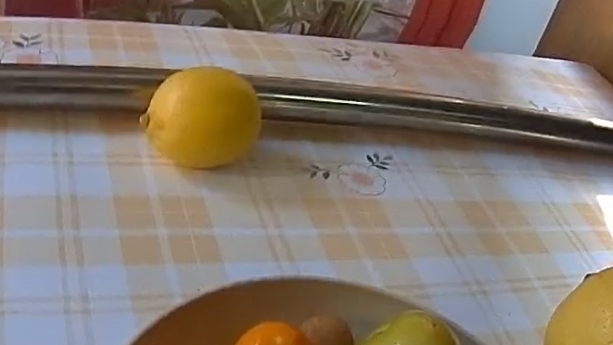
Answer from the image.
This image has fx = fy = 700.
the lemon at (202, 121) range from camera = 35.6 centimetres
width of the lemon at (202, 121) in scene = 6.0 centimetres
